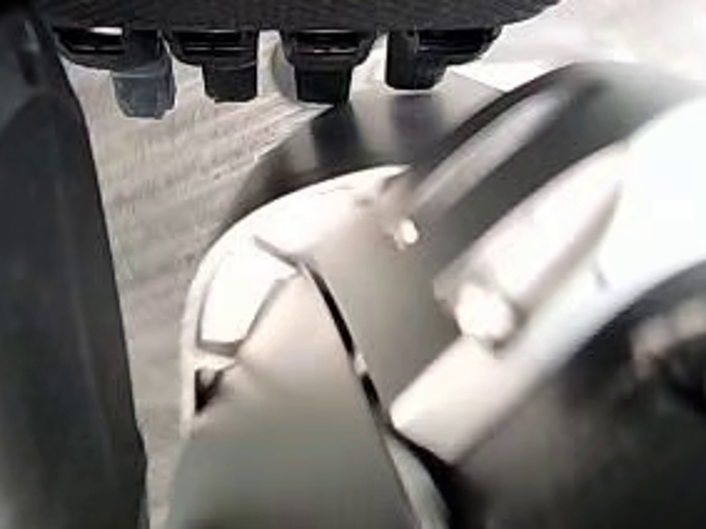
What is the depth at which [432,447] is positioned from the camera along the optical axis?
0.250 ft

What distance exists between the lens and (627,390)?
73mm

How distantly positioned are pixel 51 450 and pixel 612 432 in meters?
0.049

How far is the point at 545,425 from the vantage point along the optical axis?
0.244 ft

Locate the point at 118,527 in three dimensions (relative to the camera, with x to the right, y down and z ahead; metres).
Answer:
(-0.022, 0.025, 0.070)

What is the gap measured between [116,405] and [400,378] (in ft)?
0.096

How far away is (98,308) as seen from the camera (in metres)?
0.067

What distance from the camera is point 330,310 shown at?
0.094 metres

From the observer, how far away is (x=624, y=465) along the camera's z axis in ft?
0.224

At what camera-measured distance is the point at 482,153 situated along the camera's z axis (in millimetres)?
97

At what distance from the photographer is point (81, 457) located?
2.49 inches

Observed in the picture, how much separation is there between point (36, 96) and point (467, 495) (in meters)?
0.052

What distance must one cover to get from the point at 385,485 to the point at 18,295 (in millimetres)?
37

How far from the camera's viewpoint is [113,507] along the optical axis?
6.9cm

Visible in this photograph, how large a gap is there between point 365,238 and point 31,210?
0.051m

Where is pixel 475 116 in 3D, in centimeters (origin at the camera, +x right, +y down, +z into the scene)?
(1.7, -2.1, 11.1)

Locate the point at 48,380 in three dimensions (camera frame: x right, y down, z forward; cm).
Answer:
(-2.5, 0.9, 5.9)
